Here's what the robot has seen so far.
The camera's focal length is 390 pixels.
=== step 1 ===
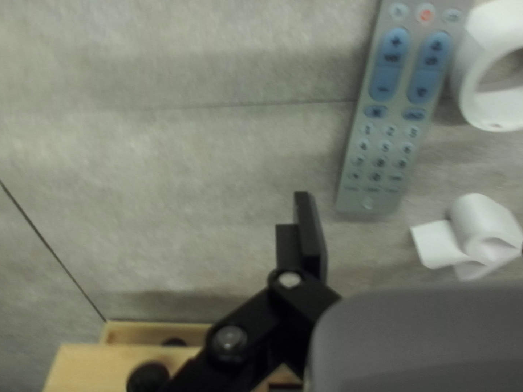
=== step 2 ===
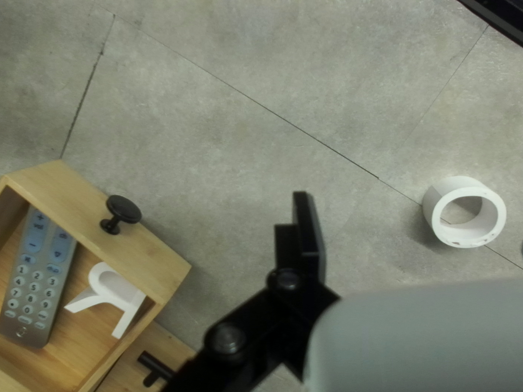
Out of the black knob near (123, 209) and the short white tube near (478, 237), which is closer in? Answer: The black knob.
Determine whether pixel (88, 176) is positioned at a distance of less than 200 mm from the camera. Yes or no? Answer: No.
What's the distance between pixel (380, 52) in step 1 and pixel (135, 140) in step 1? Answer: Approximately 175 mm.
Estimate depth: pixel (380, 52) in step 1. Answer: Approximately 211 mm.
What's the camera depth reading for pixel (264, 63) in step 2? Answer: Approximately 377 mm.
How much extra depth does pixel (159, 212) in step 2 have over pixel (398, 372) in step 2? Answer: Approximately 384 mm.
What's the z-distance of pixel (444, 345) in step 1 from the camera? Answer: Approximately 68 mm.
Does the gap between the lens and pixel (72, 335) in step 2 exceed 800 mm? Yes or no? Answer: No.
